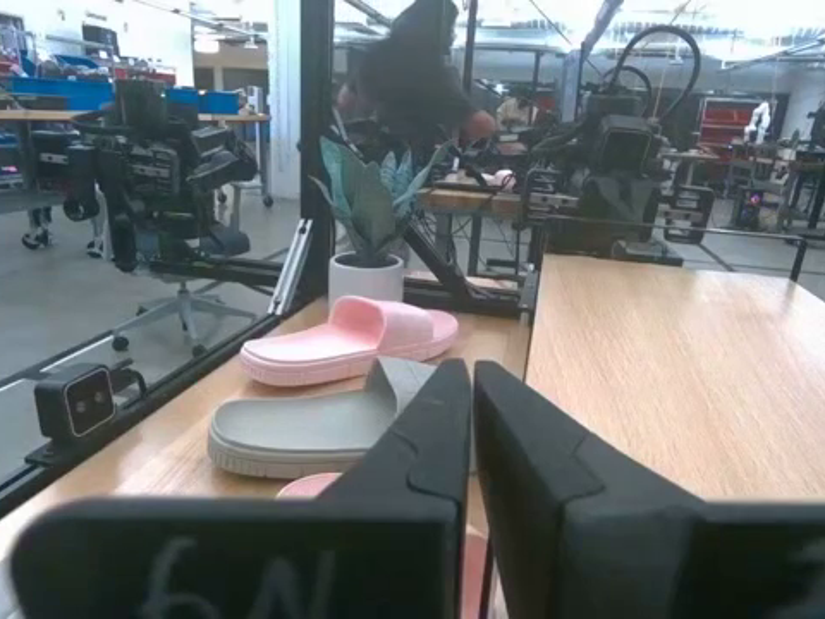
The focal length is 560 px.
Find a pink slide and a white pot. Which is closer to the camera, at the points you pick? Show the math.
Pink slide: pixel (327, 353), depth ≈ 55.9 cm
White pot: pixel (354, 282), depth ≈ 71.4 cm
Compare the depths: 55.9 < 71.4
Closer: pink slide
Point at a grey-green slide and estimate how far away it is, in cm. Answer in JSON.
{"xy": [289, 437], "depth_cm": 42.0}
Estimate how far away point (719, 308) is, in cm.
36.6
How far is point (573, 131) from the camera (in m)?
0.604
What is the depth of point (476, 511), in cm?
39.2
